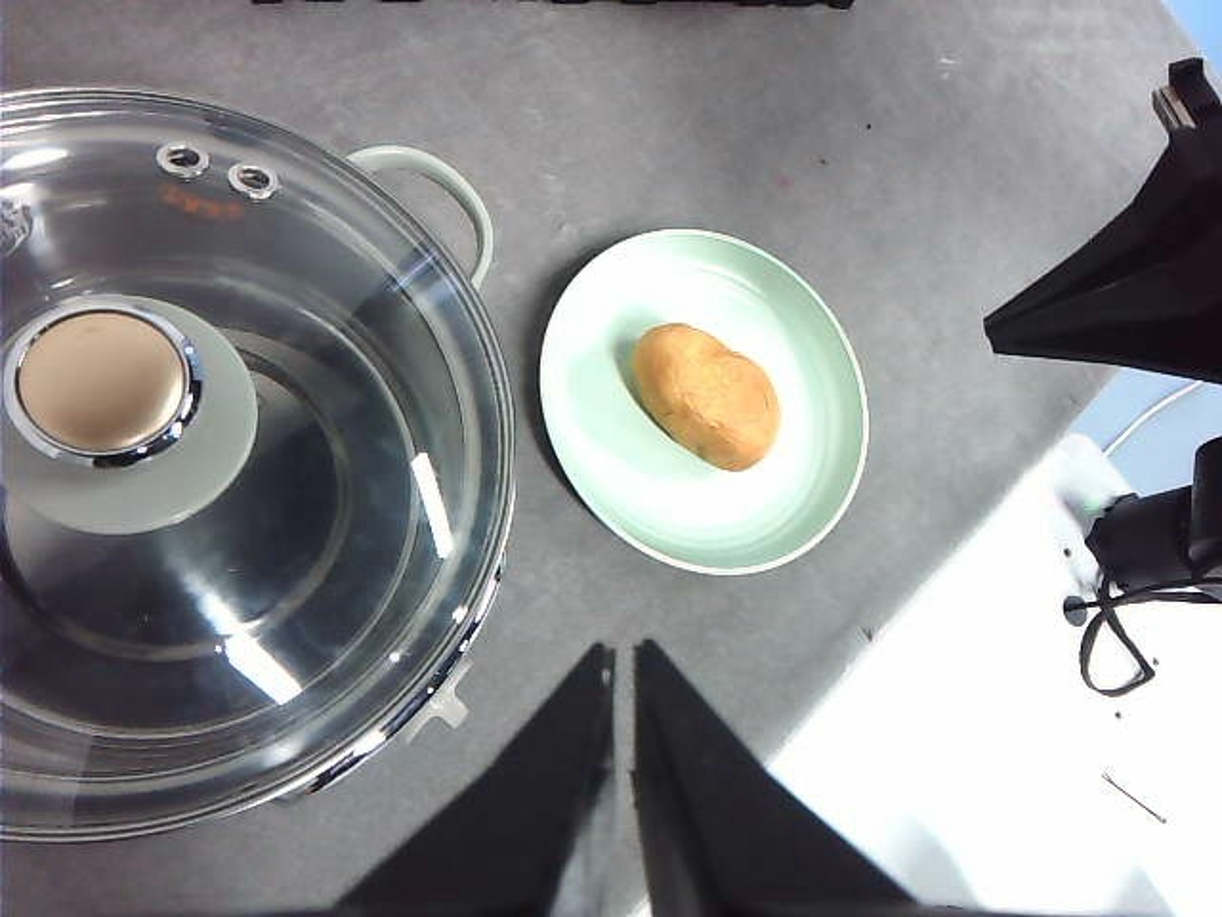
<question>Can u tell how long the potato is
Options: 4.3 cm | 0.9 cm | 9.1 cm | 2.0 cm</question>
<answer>9.1 cm</answer>
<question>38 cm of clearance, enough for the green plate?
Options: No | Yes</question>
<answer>Yes</answer>
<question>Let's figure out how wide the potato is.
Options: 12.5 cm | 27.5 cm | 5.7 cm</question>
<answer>5.7 cm</answer>
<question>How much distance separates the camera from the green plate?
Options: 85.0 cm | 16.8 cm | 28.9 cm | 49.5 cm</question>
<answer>49.5 cm</answer>
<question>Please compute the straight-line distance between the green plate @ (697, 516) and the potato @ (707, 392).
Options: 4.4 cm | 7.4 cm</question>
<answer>7.4 cm</answer>
